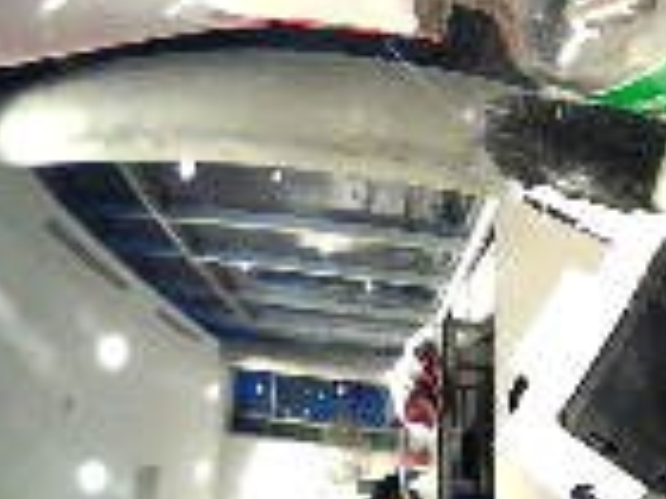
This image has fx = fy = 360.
Please report the distance between the lens and pixel (216, 220). Approx. 3.93 meters
Please report the distance between the lens and pixel (335, 125). Approx. 1.68 meters
Please report the distance between the lens and pixel (344, 211). Approx. 3.90 meters
Please report the distance between the lens and pixel (221, 54). Approx. 1.79 meters
Please report the distance between the lens and pixel (221, 59). Approx. 1.77 meters
Please report the distance between the lens and pixel (325, 225). Approx. 3.82 meters
In this picture, how far from the camera is pixel (168, 358)? Approx. 5.22 meters
